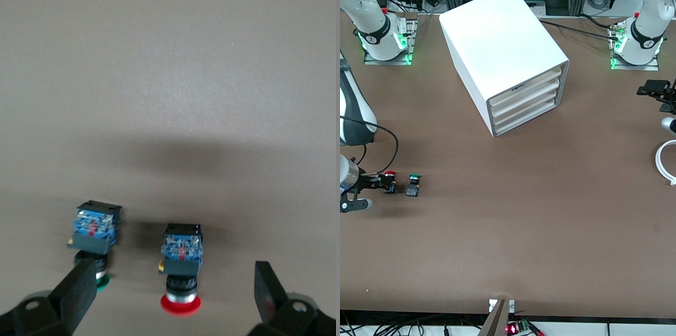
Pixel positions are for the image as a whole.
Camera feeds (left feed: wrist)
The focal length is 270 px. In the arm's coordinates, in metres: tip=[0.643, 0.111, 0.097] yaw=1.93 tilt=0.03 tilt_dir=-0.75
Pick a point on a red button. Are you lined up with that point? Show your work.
Red button: pixel (180, 270)
Spot straight below the gripper: (186, 216)
Offset right in the image ≈ -0.005 m
Offset up in the image ≈ -0.041 m
Image right, in the arm's axes = (cos(yaw), sin(yaw)) = (cos(1.93), sin(1.93)) = (-0.352, 0.936)
Image up, in the arm's axes = (-sin(yaw), cos(yaw)) = (-0.936, -0.352)
Move = offset right × image right + offset up × image up = -0.005 × (-0.352, 0.936) + (-0.041) × (-0.936, -0.352) = (0.040, 0.010) m
Goal = tip + move = (0.643, 0.111) + (0.040, 0.010) = (0.683, 0.121) m
Distance to move = √(0.040² + 0.010²) = 0.041 m
Lined up (within 0.02 m)? 0.041 ≥ 0.02, so no
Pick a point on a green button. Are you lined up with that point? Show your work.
Green button: pixel (95, 241)
Spot straight below the gripper: (186, 216)
Offset right in the image ≈ -0.080 m
Offset up in the image ≈ -0.014 m
Image right, in the arm's axes = (cos(yaw), sin(yaw)) = (cos(1.93), sin(1.93)) = (-0.352, 0.936)
Image up, in the arm's axes = (-sin(yaw), cos(yaw)) = (-0.936, -0.352)
Move = offset right × image right + offset up × image up = -0.080 × (-0.352, 0.936) + (-0.014) × (-0.936, -0.352) = (0.041, -0.070) m
Goal = tip + move = (0.643, 0.111) + (0.041, -0.070) = (0.684, 0.041) m
Distance to move = √(0.041² + (-0.070)²) = 0.081 m
Lined up (within 0.02 m)? 0.081 ≥ 0.02, so no
